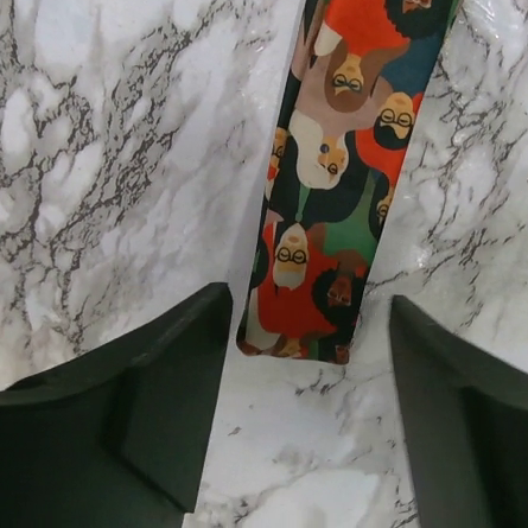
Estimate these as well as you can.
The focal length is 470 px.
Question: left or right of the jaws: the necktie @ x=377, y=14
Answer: My answer: right.

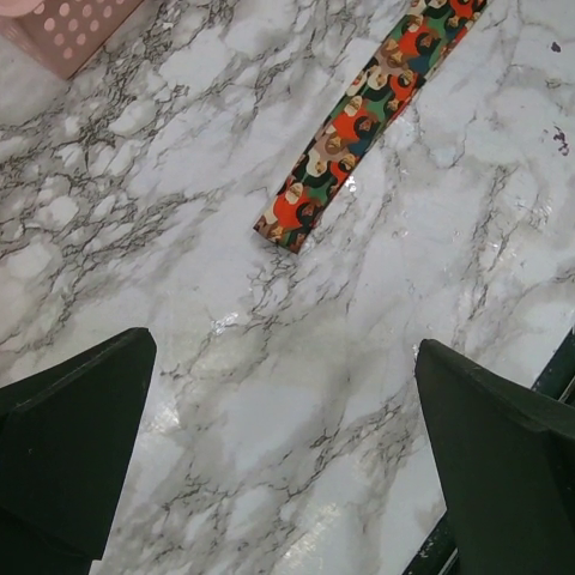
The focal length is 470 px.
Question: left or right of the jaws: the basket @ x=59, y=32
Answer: My answer: left.

